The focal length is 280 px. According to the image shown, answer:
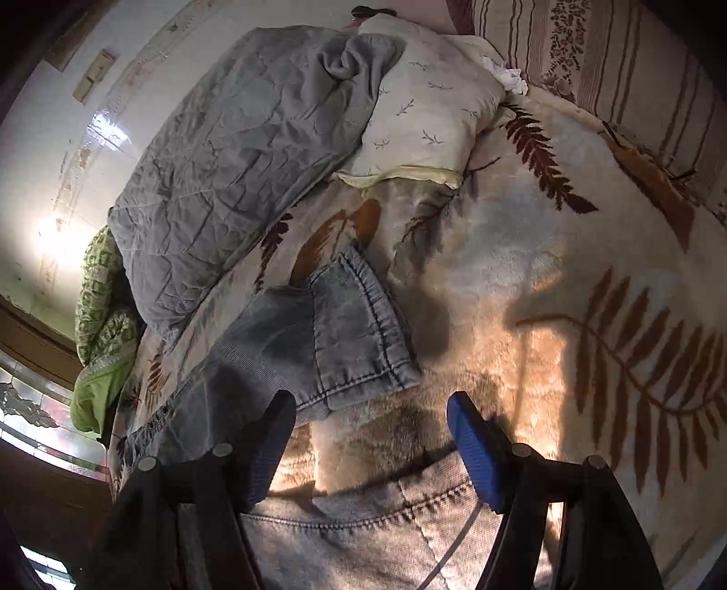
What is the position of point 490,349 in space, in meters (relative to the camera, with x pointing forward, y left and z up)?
(0.162, -0.076, -0.018)

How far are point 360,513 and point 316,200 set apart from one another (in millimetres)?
364

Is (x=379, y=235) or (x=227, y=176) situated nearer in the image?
(x=379, y=235)

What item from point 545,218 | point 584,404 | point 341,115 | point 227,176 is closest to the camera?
point 584,404

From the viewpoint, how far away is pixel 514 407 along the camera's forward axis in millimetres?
140

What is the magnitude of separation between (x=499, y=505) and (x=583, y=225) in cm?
19.4

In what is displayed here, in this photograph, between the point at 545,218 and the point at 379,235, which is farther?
the point at 379,235

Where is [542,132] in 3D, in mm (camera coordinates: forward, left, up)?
(202, -184, 198)

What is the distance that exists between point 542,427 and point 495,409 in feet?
0.104

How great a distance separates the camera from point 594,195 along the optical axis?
5.81 inches

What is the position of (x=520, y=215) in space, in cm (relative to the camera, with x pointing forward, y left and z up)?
(18.6, -12.0, 8.3)

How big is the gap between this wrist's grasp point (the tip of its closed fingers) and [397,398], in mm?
49

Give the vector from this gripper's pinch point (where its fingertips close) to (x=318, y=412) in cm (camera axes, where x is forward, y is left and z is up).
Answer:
(5.0, 3.5, -2.6)

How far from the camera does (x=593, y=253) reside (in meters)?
0.141

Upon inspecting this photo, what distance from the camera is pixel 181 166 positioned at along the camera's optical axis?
0.328 meters

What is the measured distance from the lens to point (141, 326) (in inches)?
21.95

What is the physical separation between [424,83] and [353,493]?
1.229ft

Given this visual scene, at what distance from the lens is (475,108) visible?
8.09 inches

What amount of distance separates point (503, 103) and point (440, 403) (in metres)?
0.367

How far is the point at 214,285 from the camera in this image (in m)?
0.421

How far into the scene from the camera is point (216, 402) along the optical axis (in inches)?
8.28

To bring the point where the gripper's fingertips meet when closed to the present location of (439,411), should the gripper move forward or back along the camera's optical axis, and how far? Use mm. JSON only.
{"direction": "forward", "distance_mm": 37}

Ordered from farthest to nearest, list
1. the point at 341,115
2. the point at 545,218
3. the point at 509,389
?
the point at 341,115 → the point at 545,218 → the point at 509,389

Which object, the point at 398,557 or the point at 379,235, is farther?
the point at 379,235

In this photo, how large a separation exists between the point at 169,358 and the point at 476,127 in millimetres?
620

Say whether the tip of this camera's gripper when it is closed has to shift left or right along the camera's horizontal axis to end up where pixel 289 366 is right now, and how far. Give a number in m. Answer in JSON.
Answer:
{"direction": "left", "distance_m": 0.059}

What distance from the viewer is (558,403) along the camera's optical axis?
124mm
